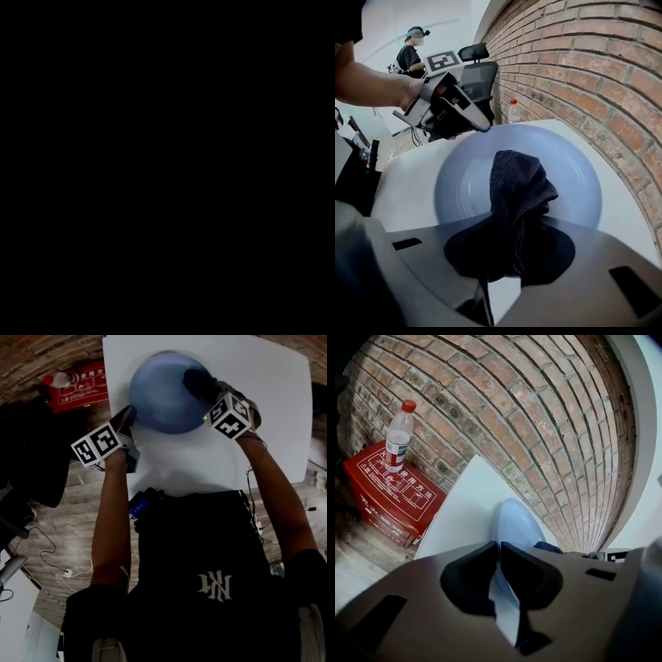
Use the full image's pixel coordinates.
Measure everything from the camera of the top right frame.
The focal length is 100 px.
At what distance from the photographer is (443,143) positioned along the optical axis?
24.2 centimetres

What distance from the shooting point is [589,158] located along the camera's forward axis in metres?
0.182

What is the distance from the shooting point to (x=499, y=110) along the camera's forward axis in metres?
0.974

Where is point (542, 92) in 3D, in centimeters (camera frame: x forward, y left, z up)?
(33.6, -18.0, 31.2)

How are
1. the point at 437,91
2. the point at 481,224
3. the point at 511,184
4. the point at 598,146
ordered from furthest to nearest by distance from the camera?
the point at 598,146 → the point at 437,91 → the point at 511,184 → the point at 481,224

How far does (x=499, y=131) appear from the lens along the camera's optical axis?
20.6cm

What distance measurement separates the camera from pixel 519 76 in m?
0.446

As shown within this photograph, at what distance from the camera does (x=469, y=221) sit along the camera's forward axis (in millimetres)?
76

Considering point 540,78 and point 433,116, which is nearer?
point 433,116

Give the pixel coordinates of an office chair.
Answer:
(474,52)

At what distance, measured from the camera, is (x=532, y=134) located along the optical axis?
0.201m

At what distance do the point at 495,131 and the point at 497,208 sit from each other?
0.159 metres

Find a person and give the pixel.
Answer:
[412,55]

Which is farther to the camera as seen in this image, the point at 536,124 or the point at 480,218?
the point at 536,124

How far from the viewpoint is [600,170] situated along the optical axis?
0.509 feet

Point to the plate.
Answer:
(457, 185)

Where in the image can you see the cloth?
[517, 181]

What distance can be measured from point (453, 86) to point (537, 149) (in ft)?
0.661

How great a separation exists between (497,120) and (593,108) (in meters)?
1.092

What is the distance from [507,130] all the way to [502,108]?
2.648 feet

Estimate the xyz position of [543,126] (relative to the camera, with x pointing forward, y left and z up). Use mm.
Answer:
(271, -139, 117)
